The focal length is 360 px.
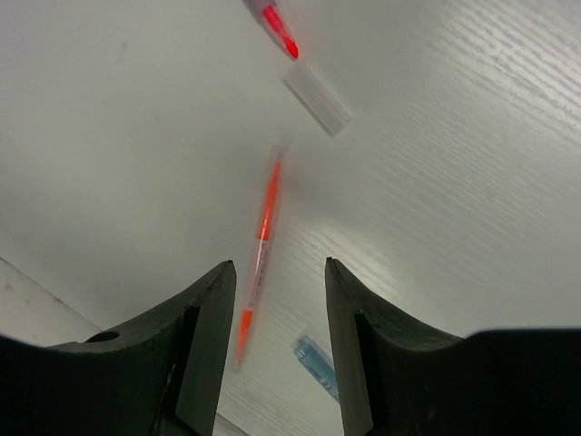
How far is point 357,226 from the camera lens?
0.197m

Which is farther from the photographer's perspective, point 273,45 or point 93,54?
point 93,54

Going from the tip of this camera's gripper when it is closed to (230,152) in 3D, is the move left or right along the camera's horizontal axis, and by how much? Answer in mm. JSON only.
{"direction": "left", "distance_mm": 30}

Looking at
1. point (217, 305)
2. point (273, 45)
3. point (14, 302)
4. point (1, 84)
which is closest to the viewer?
point (217, 305)

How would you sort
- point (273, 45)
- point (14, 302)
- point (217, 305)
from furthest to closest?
point (14, 302)
point (273, 45)
point (217, 305)

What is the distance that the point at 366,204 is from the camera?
0.192 meters

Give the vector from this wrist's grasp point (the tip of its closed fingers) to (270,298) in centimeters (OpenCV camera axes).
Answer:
(-0.8, 2.9, 7.3)

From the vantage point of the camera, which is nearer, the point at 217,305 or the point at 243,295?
the point at 217,305

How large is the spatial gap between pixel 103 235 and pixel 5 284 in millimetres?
102

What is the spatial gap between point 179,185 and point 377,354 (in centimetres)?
17.8

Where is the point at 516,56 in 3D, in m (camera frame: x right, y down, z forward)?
(0.100, -0.073, 0.158)

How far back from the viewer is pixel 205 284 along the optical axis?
11.4cm

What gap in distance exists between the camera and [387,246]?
19.6 cm

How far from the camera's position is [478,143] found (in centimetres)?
17.1

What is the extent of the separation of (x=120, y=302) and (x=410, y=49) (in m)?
0.239

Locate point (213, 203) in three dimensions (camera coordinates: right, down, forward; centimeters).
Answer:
(-4.7, -1.0, 21.3)

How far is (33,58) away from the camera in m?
0.213

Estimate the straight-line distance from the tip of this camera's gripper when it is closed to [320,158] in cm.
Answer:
7.0

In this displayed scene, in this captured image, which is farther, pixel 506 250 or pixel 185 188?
pixel 185 188

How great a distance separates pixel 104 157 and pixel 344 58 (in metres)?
0.154

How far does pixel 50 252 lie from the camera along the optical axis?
253 millimetres

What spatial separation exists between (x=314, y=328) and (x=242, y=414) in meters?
0.093

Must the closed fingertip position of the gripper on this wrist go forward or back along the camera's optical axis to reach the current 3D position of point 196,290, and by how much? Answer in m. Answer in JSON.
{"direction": "back", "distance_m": 0.040}

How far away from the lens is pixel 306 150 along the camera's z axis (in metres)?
0.191

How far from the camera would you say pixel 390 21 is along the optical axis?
165 millimetres

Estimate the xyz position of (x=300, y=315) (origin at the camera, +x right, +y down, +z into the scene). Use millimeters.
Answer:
(5, 58, 221)

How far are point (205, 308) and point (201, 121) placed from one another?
0.429ft
